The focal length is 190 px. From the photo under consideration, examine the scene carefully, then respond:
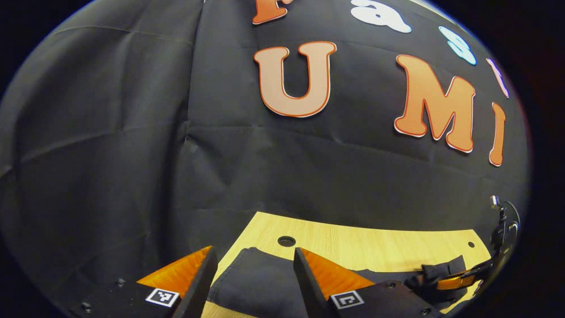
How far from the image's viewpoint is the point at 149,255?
415 millimetres

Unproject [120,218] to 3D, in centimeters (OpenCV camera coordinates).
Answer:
(-46.3, 18.7, 34.0)

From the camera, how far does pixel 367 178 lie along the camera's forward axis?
0.54 meters

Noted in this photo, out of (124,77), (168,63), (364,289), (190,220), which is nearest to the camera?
(364,289)

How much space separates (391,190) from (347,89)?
0.40 meters

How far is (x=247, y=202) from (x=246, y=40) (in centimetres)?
67.5

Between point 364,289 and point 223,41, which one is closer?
point 364,289

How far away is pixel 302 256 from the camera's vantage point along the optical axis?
0.12m

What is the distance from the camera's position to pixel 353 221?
573mm

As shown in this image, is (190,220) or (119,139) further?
(190,220)

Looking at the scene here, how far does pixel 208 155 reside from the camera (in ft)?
2.01

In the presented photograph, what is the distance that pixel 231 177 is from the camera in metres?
0.62

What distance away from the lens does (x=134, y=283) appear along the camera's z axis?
51 mm

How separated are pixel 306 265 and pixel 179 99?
63.5 centimetres

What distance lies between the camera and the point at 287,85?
20.70 inches

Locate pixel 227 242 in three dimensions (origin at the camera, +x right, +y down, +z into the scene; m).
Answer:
(-0.224, 0.399, 0.669)

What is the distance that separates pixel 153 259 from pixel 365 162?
82.8 cm

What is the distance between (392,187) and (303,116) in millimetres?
398

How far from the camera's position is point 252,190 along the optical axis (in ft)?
2.03

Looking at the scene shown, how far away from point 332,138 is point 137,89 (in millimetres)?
622

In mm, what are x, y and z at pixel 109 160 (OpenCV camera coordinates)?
(-454, -9, 321)

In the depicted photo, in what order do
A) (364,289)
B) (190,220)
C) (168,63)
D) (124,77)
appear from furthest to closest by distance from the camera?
(190,220) → (168,63) → (124,77) → (364,289)

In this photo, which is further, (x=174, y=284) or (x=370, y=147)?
(x=370, y=147)
